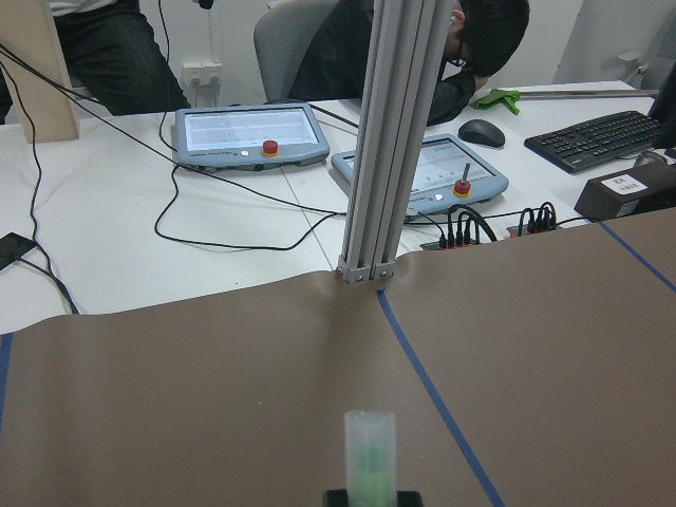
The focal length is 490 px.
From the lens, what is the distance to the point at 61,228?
793 mm

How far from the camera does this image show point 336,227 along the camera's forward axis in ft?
2.816

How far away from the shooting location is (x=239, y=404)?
47.2cm

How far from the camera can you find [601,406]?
1.669 feet

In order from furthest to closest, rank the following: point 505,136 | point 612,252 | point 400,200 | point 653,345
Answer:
point 505,136
point 612,252
point 653,345
point 400,200

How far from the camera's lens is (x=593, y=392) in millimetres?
520

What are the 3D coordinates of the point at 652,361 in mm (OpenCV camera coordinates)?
(359, 122, 559)

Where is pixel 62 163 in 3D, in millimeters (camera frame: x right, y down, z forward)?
(-523, -176, 929)

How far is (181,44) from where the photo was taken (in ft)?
7.066

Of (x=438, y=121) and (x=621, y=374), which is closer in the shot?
(x=621, y=374)

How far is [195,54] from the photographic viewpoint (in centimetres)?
219.6

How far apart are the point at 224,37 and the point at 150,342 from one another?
200.1 cm

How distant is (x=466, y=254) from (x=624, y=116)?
920mm

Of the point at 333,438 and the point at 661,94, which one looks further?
the point at 661,94

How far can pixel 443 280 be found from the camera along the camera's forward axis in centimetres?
62.7

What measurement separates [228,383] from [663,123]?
49.72 inches

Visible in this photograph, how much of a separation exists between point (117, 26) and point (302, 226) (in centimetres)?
80.0

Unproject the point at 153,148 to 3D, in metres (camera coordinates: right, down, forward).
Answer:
(-0.375, -0.218, 0.996)

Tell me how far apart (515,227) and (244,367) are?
1.952ft

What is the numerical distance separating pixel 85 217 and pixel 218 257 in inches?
9.68

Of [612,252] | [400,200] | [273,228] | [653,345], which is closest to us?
[400,200]

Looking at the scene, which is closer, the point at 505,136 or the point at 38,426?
the point at 38,426

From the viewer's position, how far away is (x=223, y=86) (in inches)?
91.31
